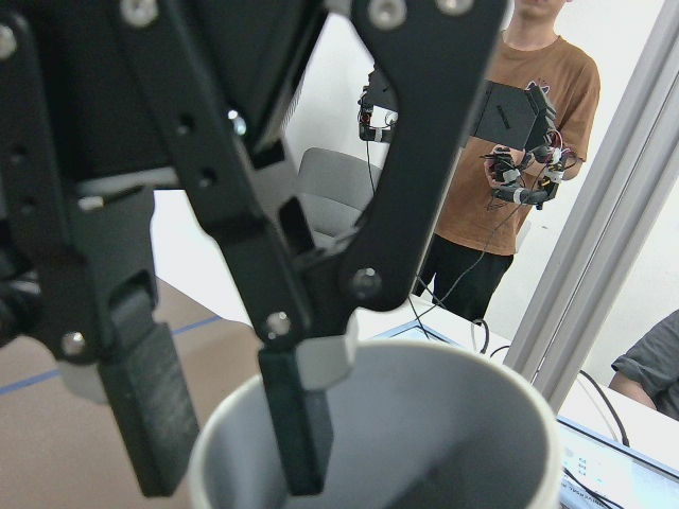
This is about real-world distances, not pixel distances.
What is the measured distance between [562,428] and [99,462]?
2.333 ft

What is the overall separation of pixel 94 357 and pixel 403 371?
9.0cm

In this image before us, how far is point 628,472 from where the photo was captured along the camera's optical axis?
0.749 meters

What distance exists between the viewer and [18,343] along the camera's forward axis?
20.69 inches

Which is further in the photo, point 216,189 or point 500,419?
point 500,419

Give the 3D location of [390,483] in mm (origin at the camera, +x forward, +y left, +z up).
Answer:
(162, -17, -76)

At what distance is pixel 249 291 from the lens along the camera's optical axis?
99 mm

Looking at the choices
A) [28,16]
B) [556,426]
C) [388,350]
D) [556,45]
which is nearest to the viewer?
[28,16]

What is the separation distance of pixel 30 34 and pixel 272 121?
4.2 centimetres

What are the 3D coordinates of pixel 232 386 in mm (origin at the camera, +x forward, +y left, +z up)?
(557, 123, -152)

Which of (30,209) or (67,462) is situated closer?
(30,209)

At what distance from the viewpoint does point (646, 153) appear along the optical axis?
0.388 m

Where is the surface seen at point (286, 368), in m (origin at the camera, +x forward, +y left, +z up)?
(0.106, 0.012, -0.025)

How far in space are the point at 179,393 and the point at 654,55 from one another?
419 millimetres

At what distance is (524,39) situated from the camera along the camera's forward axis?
1434 mm

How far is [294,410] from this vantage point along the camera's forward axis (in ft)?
0.364

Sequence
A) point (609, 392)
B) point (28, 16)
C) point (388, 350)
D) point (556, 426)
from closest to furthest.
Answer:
point (28, 16) → point (556, 426) → point (388, 350) → point (609, 392)

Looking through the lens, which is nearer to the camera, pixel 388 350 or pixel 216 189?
pixel 216 189

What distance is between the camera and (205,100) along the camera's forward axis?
8.4 centimetres

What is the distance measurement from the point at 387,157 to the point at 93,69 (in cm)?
5.5

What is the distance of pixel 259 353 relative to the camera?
10.7cm

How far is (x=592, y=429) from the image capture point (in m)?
0.836

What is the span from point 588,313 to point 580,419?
0.607 meters
